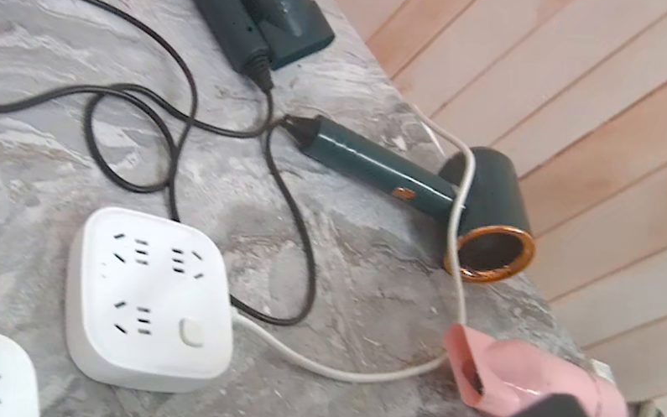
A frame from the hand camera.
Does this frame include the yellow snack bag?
No
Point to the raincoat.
No raincoat in this image
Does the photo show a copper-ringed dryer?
Yes
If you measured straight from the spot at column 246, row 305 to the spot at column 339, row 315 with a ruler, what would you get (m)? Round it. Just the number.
0.10
